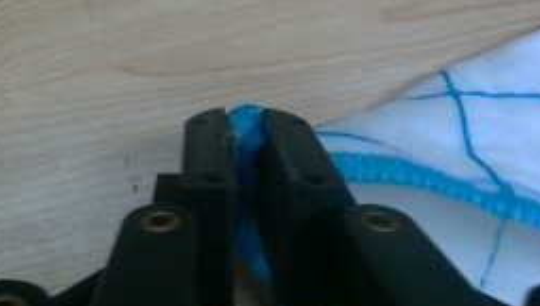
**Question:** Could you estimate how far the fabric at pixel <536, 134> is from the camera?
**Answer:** ~15.1 cm

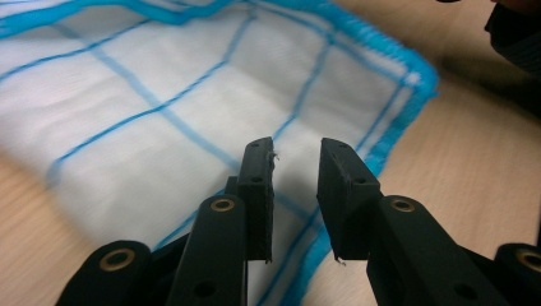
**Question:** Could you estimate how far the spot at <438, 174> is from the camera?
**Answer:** ~13.6 cm

